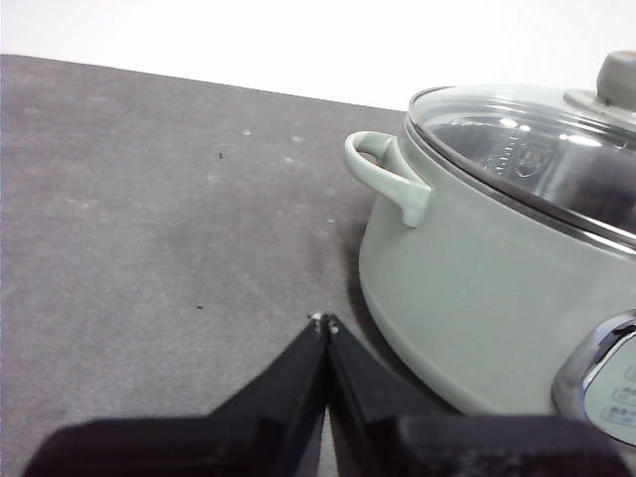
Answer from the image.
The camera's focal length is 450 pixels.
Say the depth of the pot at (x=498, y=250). Around 205mm.
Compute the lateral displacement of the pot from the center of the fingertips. 78mm to the right.
